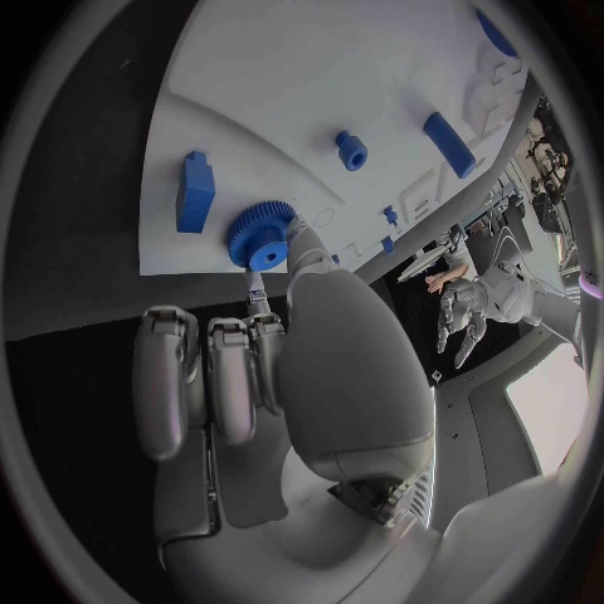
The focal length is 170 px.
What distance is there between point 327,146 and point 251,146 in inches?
1.66

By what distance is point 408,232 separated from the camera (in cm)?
31.9

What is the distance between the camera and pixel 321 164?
0.089 metres

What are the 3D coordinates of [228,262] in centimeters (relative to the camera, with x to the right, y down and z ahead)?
(-6.7, -3.1, 15.5)

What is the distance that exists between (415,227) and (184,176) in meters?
0.414

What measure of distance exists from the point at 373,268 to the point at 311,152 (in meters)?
0.452

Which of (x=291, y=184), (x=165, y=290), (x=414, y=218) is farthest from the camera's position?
(x=414, y=218)

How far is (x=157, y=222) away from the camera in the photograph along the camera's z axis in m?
0.081

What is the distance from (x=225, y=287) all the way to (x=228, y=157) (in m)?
0.148

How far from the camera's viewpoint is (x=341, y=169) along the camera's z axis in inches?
3.85

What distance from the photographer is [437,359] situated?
6.983 feet

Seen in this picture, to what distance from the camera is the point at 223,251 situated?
13.8cm

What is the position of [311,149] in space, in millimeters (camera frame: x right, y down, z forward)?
(8, -66, 78)

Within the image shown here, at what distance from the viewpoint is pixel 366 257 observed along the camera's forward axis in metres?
0.328

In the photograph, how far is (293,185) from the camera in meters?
0.109

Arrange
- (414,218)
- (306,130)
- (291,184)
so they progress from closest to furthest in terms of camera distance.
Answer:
(306,130), (291,184), (414,218)

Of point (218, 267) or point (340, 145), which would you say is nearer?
point (340, 145)

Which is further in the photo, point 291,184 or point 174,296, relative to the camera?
point 174,296

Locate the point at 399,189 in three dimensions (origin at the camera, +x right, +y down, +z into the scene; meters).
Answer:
(0.115, -0.102, 0.156)

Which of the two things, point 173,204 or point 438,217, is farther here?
point 438,217

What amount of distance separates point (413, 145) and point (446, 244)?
63.46 inches

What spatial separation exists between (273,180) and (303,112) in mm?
43

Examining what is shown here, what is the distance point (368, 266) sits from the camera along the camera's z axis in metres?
0.425
